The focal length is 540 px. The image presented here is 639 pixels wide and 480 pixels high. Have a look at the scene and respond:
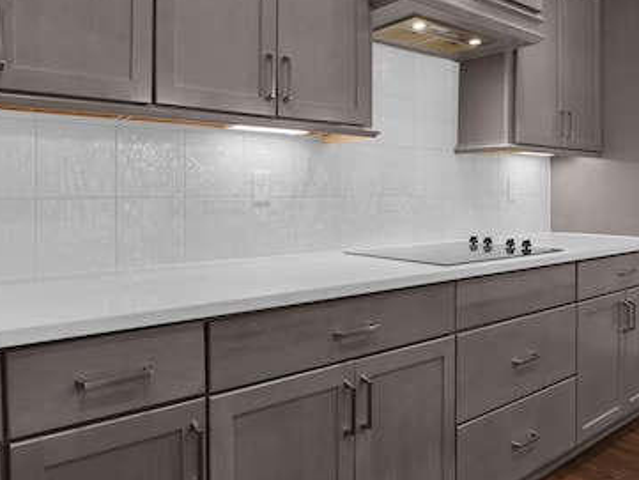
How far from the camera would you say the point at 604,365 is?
2531 mm

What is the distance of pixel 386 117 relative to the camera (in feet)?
8.08

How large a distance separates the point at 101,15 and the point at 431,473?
1666 mm

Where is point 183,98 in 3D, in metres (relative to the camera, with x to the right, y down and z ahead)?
(-0.39, -0.41, 1.51)

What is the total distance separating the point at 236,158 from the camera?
1968mm

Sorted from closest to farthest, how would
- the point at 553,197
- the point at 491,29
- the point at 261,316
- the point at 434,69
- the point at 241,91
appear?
the point at 261,316 < the point at 241,91 < the point at 491,29 < the point at 434,69 < the point at 553,197

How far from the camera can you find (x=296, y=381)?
4.67ft

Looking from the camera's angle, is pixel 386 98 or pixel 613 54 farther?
pixel 613 54

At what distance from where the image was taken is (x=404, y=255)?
2163mm

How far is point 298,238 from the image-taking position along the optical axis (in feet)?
7.14

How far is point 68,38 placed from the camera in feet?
4.32

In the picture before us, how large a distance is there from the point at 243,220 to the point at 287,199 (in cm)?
22

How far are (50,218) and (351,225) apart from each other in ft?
3.93

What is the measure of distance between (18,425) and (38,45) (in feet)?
2.84

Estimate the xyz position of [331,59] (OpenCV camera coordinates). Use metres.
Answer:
(0.04, -0.62, 1.81)

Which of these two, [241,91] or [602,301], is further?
[602,301]

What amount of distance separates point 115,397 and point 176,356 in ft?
0.47

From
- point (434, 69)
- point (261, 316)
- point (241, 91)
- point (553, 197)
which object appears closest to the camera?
point (261, 316)

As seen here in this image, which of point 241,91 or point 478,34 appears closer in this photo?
point 241,91

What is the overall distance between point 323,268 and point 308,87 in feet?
2.00

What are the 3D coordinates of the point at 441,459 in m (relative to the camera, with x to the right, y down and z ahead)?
(0.39, 0.70, 1.82)

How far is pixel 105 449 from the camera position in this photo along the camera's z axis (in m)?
1.14

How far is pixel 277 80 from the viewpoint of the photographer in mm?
1688
